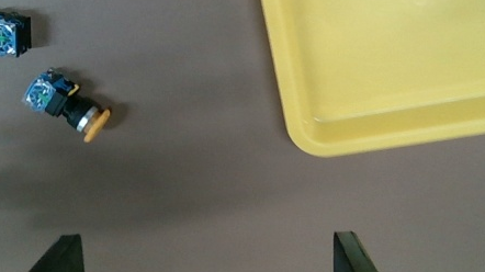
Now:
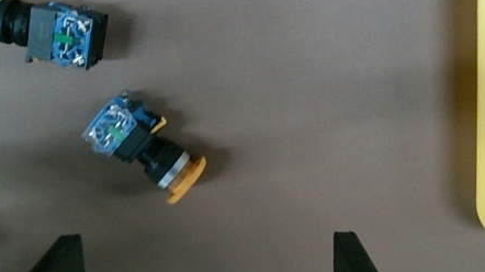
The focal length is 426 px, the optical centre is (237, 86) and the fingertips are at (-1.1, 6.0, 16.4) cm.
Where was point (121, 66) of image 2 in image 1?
[45, 51]
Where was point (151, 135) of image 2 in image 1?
[67, 97]
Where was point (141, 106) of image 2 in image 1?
[61, 78]
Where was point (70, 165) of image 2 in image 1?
[19, 120]
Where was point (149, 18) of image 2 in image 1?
[59, 17]
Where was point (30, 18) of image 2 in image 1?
out of view
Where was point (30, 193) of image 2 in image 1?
out of view
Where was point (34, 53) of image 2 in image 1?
out of view
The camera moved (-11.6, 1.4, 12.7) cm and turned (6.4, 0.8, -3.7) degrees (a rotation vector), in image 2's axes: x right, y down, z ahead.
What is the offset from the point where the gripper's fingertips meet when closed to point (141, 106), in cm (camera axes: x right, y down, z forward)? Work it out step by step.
Match in image 1: (61, 78)
Lens distortion: small
With the camera's turn undone = (61, 78) rotated by (-6.4, -0.8, 3.7) degrees = (53, 114)
Disparity in x = 53 − 141 = -88 px
Pixels from centre = 53 − 237 = -184 px
Depth = (focal length × move right − pixels from centre × move ahead) / disparity = (426 × (-11.6) − (-184) × 12.7) / (-88) = (-4941.6 − (-2336.8)) / (-88) = -2604.8 / (-88) = 29.6 cm
Right of the camera = (x − centre x) × depth / focal length = (141 − 237) × 29.6 / 426 = -6.7 cm
Down from the camera = (y − centre y) × depth / focal length = (106 − 86) × 29.6 / 426 = 1.4 cm
From the fingertips = (right, down, depth) − fingertips = (-6.7, 1.4, 29.6) − (-1.1, 6.0, 16.4) = (-5.6, -4.6, 13.2) cm
Is that point where the fingertips would close? no
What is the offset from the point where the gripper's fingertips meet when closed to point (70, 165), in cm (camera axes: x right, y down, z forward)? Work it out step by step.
Match in image 1: (19, 120)
Lens distortion: small
With the camera's turn undone = (19, 120) rotated by (-6.4, -0.8, 3.7) degrees = (5, 154)
Disparity in x = 5 − 70 = -65 px
Pixels from centre = 5 − 237 = -232 px
Depth = (focal length × move right − pixels from centre × move ahead) / disparity = (426 × (-11.6) − (-232) × 12.7) / (-65) = (-4941.6 − (-2946.4)) / (-65) = -1995.2 / (-65) = 30.7 cm
Right of the camera = (x − centre x) × depth / focal length = (70 − 237) × 30.7 / 426 = -12.0 cm
Down from the camera = (y − centre y) × depth / focal length = (165 − 86) × 30.7 / 426 = 5.7 cm
From the fingertips = (right, down, depth) − fingertips = (-12.0, 5.7, 30.7) − (-1.1, 6.0, 16.4) = (-10.9, -0.3, 14.3) cm
Is that point where the fingertips would close? no
